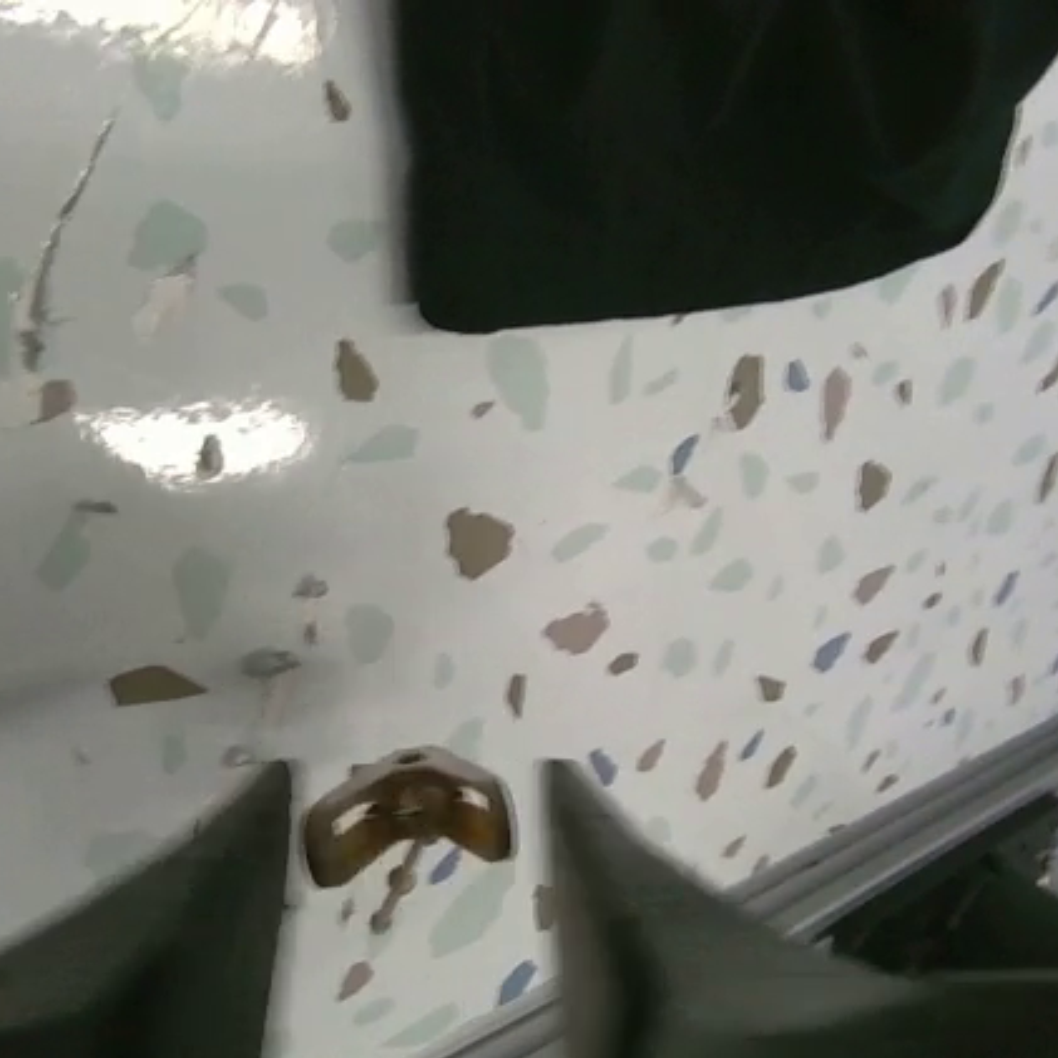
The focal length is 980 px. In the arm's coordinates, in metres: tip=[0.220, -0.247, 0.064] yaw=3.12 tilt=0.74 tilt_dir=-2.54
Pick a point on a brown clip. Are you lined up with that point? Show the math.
Brown clip: pixel (420, 797)
Spot straight below the gripper: (424, 772)
Offset right in the image ≈ -0.002 m
Offset up in the image ≈ -0.003 m
Image right, in the arm's axes = (cos(yaw), sin(yaw)) = (cos(3.12), sin(3.12)) = (-1.000, 0.022)
Image up, in the arm's axes = (-sin(yaw), cos(yaw)) = (-0.022, -1.000)
Move = offset right × image right + offset up × image up = -0.002 × (-1.000, 0.022) + (-0.003) × (-0.022, -1.000) = (0.002, 0.003) m
New position = tip + move = (0.220, -0.247) + (0.002, 0.003) = (0.222, -0.244) m
Length of the move = √(0.002² + 0.003²) = 0.004 m
Lined up (within 0.02 m)? 0.004 < 0.02, so yes
